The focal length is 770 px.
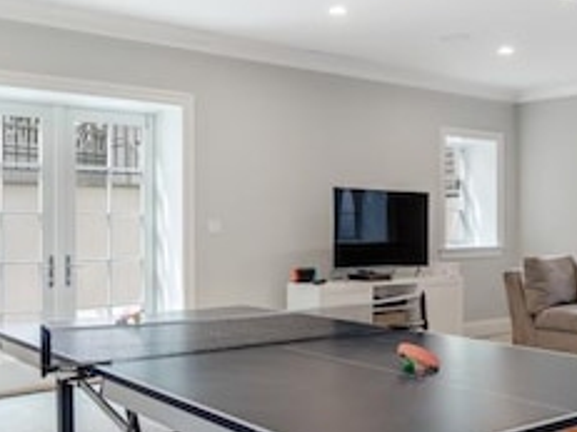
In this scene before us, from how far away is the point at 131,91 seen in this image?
17.8 ft

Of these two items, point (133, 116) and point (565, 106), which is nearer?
point (133, 116)

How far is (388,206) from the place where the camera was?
6913 millimetres

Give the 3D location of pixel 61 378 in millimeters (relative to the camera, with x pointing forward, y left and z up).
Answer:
(3110, 916, -655)

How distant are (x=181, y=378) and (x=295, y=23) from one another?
12.0 feet

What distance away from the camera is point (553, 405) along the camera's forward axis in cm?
201

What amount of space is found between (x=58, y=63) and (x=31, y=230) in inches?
45.9

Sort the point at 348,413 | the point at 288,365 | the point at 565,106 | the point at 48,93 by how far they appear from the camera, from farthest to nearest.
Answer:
the point at 565,106 > the point at 48,93 > the point at 288,365 > the point at 348,413

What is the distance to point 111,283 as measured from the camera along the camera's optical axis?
573cm

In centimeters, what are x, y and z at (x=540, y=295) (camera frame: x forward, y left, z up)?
(645, -211, -67)

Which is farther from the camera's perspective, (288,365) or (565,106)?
(565,106)

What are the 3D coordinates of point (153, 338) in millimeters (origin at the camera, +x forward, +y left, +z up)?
(3144, 549, -499)

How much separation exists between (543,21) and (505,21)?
26 centimetres

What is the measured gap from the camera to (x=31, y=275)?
533cm

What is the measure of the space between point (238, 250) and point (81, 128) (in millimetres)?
1501

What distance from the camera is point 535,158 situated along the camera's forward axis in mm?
8149

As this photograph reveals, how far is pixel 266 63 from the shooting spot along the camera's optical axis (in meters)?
6.23

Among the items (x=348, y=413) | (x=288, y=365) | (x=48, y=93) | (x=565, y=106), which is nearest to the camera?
(x=348, y=413)

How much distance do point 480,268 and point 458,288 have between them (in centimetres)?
92

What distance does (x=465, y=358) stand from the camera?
2.74 m

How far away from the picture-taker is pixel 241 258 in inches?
239

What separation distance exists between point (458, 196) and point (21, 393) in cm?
486
